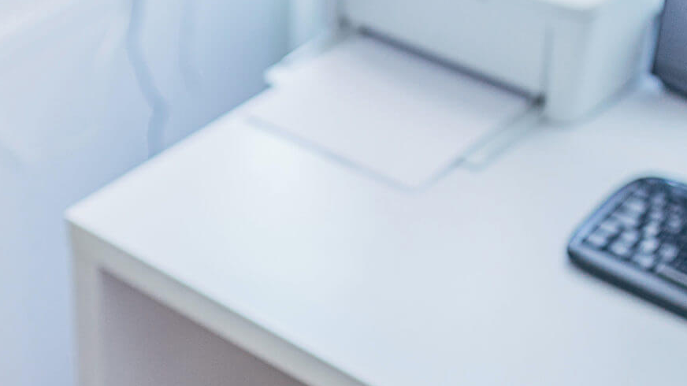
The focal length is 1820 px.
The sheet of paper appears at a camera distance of 1.75 m.
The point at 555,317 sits 1.55 m from the camera.
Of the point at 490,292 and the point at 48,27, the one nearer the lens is the point at 490,292.
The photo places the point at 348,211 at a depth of 1.64 m.
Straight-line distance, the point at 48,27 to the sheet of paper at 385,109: 0.37 m.
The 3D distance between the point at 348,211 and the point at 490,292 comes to 0.16 m.
